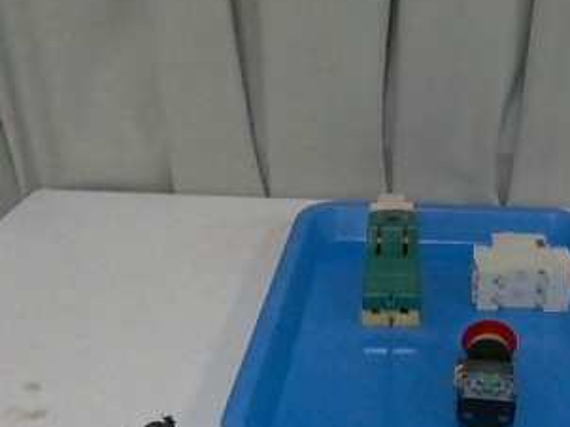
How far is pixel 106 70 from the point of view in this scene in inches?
28.61

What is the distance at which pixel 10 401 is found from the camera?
520 millimetres

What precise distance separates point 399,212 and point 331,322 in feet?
0.398

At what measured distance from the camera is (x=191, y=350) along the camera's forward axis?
0.554 m

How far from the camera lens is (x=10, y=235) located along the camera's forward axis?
0.733m

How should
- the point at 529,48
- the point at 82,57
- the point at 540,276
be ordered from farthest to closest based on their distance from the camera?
the point at 82,57, the point at 529,48, the point at 540,276

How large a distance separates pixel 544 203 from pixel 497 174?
5.4cm

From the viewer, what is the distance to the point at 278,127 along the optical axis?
71.4cm

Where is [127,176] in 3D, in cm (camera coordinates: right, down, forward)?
(-15.3, -3.5, 78.6)

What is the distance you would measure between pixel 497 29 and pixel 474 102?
0.069 metres

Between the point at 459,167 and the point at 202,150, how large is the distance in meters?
0.244

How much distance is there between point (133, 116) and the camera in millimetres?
748

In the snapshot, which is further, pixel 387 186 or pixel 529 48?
pixel 387 186

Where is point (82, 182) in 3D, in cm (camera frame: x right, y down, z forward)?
(-19.9, -2.9, 79.7)

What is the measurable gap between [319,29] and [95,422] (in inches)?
14.36

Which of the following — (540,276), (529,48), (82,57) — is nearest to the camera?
(540,276)

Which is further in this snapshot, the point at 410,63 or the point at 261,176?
the point at 261,176

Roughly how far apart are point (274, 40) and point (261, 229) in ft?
0.555

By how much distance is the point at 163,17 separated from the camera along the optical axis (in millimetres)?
677

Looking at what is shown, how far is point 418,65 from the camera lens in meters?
0.656

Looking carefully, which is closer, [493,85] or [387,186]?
[493,85]

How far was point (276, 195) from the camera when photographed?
0.758 metres

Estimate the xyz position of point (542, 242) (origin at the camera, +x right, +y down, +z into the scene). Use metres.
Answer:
(0.208, 0.023, 0.587)
